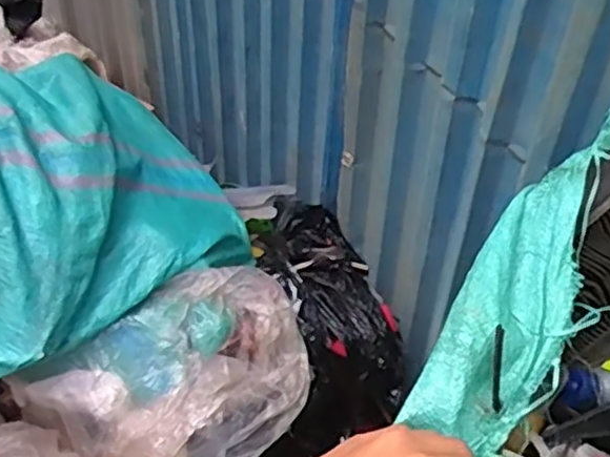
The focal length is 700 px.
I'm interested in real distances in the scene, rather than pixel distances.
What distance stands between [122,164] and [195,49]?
1.417ft

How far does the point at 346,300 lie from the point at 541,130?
1.473 ft

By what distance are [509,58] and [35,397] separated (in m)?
0.741

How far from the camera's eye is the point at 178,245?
1015 mm

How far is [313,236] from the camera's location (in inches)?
47.15

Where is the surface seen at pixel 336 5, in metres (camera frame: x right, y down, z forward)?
(0.044, -0.308, 0.969)

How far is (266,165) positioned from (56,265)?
52.7cm

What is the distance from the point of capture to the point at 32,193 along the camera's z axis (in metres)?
0.897

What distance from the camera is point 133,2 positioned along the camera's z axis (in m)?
1.482

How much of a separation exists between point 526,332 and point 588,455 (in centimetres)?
12.1

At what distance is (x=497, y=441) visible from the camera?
1.478 ft

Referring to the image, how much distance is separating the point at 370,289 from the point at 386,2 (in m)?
0.446

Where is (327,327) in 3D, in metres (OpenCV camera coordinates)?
(0.036, 0.152, 1.064)

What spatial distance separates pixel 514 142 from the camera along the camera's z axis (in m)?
0.800

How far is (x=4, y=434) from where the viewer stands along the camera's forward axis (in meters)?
0.914

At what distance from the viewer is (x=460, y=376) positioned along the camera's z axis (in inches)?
17.39

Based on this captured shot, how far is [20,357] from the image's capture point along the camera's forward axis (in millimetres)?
835

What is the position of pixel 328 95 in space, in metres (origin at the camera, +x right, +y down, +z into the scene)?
(0.037, -0.204, 1.075)
